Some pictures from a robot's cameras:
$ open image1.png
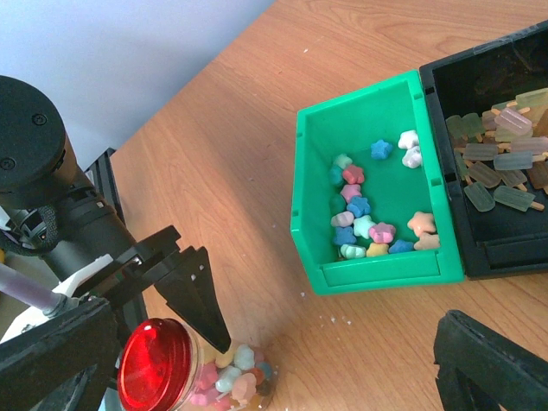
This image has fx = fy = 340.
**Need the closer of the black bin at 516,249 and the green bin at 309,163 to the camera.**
The black bin

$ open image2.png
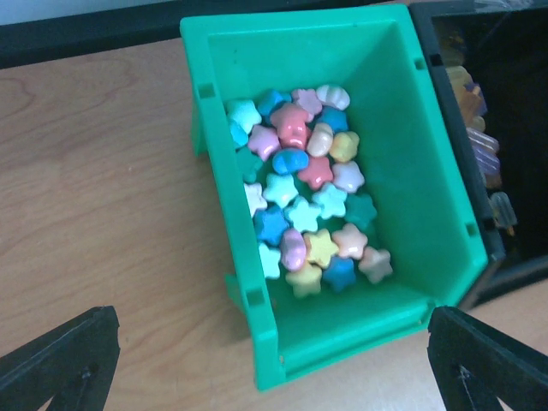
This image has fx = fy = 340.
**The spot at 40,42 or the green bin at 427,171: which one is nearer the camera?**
The green bin at 427,171

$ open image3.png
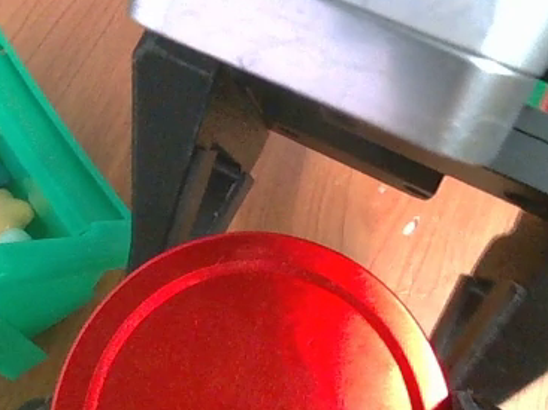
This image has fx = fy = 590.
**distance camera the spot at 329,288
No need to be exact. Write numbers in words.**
Ninety-seven millimetres

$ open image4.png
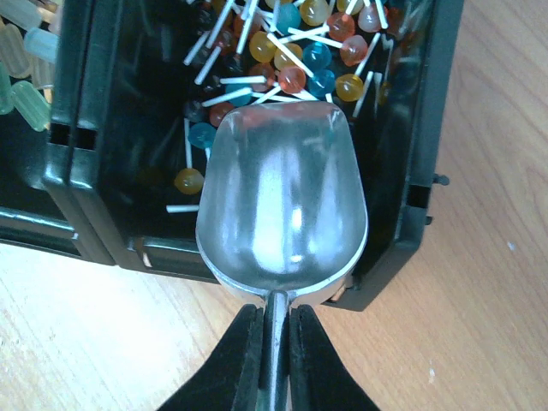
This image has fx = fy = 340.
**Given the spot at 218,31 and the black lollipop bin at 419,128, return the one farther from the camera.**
The spot at 218,31

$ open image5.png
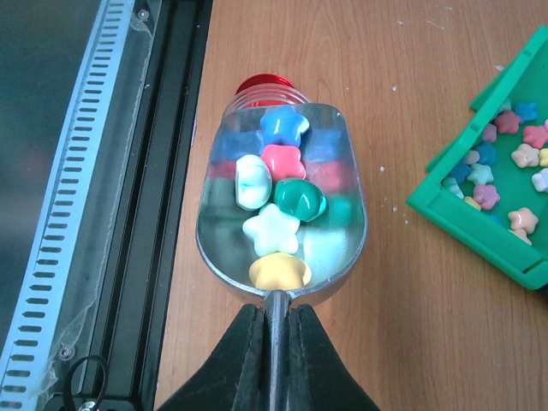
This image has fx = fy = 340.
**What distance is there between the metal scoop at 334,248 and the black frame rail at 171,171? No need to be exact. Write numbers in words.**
Two hundred thirty-seven millimetres

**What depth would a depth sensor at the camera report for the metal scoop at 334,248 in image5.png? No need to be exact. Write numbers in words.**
One hundred twenty-three millimetres

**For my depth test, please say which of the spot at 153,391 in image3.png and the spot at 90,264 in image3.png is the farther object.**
The spot at 90,264 in image3.png

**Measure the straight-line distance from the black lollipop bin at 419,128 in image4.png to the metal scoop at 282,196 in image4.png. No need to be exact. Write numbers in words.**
Fifty-one millimetres

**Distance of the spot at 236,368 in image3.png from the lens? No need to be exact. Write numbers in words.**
Ninety millimetres

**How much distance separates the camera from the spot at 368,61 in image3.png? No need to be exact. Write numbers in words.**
Eighty-one millimetres

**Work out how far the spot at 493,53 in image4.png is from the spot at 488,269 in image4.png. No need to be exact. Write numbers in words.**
One hundred twenty millimetres

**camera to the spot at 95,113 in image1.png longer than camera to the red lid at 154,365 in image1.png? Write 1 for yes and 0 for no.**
1

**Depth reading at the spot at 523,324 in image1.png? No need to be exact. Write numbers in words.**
Two hundred thirty-seven millimetres

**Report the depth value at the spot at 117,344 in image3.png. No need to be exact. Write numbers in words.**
Ninety millimetres

